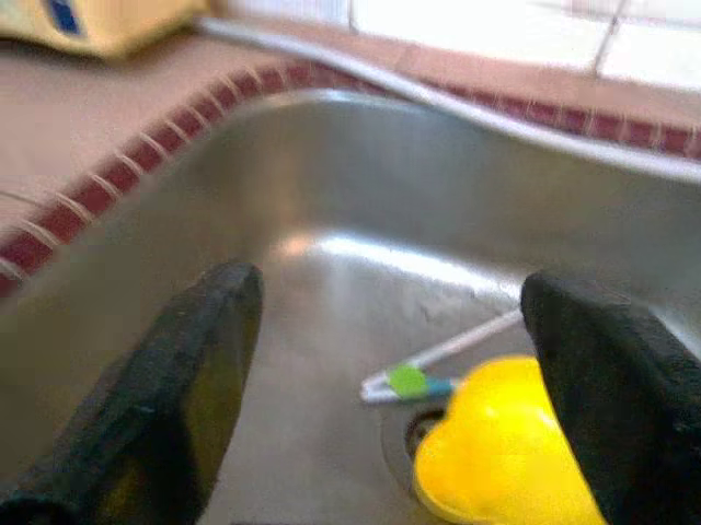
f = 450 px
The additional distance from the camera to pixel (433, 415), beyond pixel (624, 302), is 22 cm.
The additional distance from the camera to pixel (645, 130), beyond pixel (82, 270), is 6 cm.
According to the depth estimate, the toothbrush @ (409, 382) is 31 cm from the camera.
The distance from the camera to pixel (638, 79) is 30 cm.
